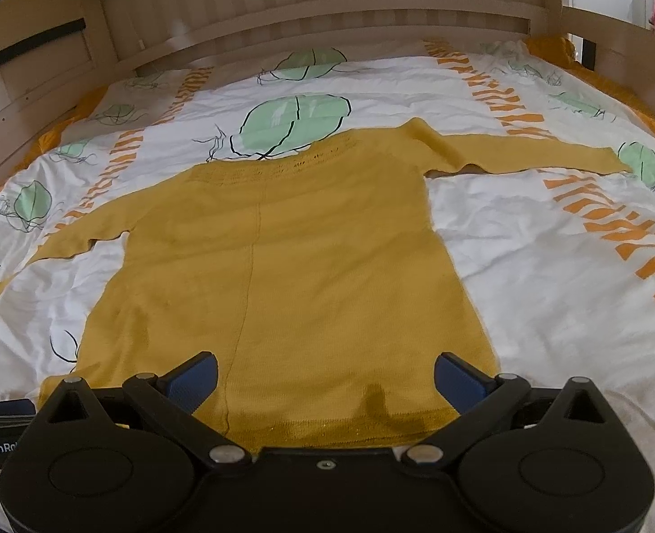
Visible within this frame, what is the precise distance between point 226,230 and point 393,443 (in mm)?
312

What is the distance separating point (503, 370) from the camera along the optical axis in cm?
20.4

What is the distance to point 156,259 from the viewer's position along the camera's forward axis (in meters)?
0.38

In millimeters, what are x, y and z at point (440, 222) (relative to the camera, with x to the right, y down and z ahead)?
(118, -46, 336)

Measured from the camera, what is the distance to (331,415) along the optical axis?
199 millimetres

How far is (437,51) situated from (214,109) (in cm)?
70.7

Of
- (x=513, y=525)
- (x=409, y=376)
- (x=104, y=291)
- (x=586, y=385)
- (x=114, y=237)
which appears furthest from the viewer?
(x=114, y=237)

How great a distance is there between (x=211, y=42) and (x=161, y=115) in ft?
1.68

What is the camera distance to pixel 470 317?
0.782 feet

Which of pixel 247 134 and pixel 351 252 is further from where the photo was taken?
pixel 247 134

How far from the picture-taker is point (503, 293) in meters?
0.25

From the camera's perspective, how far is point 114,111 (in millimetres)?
869

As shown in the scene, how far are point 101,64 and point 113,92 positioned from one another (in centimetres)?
34.0

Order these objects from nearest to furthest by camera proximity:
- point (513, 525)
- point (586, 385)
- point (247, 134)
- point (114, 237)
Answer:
point (513, 525), point (586, 385), point (114, 237), point (247, 134)

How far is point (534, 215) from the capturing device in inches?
12.26

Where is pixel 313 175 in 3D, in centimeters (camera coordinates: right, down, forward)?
(-1.9, -12.3, 44.5)

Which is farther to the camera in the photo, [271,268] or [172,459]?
[271,268]

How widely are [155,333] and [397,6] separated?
52.59 inches

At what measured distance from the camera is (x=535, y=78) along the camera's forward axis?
2.125 ft

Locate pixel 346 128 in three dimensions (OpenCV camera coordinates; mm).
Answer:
(33, -241, 553)

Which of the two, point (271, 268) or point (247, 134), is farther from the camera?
point (247, 134)

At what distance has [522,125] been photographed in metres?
0.47

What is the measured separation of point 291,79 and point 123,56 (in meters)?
0.99
